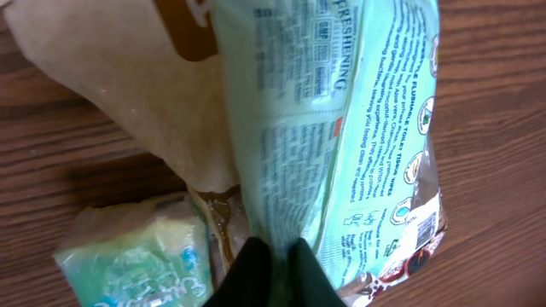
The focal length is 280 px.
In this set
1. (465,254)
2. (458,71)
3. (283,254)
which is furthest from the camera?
(465,254)

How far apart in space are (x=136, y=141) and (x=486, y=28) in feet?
0.61

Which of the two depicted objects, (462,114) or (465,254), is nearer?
(462,114)

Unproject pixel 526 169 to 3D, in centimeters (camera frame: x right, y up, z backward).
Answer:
(18.9, -1.1, -20.5)

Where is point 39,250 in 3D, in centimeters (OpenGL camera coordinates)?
(-10.3, -4.2, -12.1)

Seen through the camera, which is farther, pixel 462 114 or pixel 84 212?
pixel 462 114

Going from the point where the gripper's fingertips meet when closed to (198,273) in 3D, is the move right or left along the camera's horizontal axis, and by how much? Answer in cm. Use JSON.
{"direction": "left", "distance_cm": 3.1}

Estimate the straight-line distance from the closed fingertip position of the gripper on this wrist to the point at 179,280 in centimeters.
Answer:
4.6

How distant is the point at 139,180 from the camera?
0.401ft

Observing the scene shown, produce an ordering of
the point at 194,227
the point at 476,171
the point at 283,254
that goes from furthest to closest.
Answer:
the point at 476,171
the point at 194,227
the point at 283,254

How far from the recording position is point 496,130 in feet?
0.59

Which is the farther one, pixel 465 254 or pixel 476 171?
pixel 465 254

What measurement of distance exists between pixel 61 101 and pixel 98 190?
0.04 metres

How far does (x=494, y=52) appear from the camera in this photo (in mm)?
155

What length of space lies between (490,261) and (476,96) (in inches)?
6.37

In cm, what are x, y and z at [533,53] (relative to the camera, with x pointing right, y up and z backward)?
(15.5, 6.0, -16.4)

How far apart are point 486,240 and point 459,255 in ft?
0.09

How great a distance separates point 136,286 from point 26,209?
0.185 ft

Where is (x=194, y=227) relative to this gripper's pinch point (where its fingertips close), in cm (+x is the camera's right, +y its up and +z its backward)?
(-3.0, 0.5, -1.3)

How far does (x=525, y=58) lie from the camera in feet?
0.54

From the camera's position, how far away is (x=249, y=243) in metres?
0.09

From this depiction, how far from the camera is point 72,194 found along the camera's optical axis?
0.380ft

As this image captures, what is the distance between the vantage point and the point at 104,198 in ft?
0.40

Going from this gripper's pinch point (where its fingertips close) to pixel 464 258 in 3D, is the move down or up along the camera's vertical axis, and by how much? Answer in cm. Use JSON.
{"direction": "down", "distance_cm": 5.2}

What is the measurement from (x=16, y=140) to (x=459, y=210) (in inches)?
10.03

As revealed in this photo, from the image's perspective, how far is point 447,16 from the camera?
0.14 metres

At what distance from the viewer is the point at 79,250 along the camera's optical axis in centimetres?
9.7
